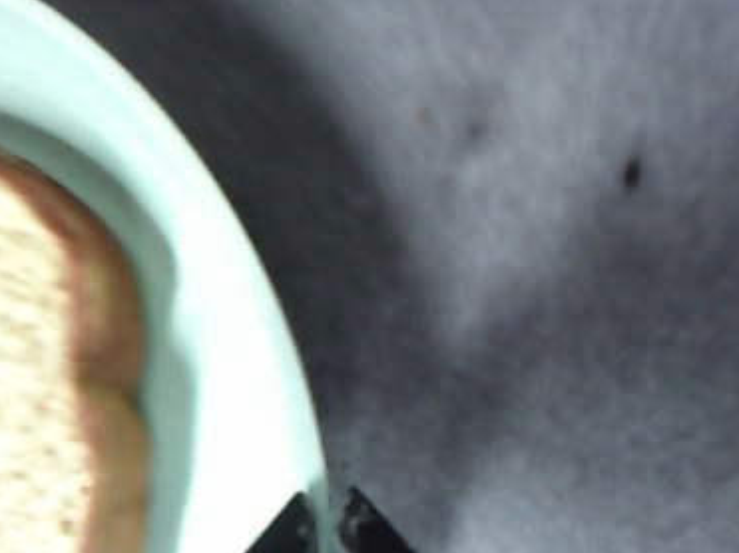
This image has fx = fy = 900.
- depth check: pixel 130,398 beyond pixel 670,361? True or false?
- True.
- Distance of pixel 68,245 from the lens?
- 150 millimetres.
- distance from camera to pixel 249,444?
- 155 millimetres.
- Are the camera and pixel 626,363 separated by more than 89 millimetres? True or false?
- True.
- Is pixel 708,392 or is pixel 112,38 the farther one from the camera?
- Pixel 112,38.
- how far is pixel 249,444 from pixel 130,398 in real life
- 24 millimetres.
